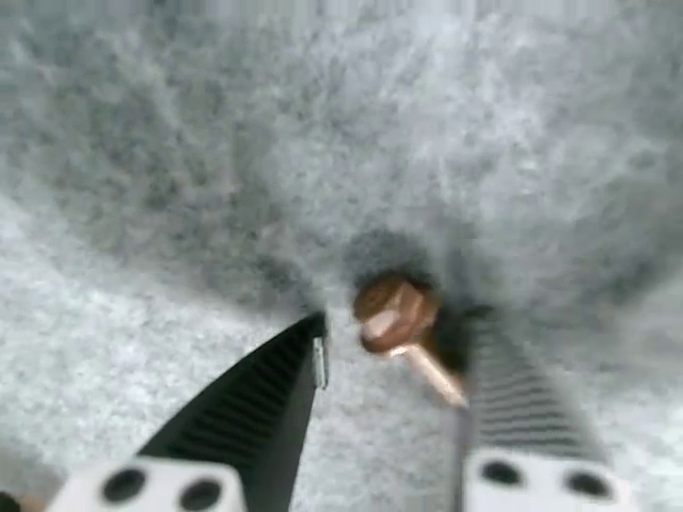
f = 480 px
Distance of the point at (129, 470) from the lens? 7.6 centimetres
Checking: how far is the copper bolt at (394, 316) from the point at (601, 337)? 5.5 centimetres
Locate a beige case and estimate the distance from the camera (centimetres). No beige case visible
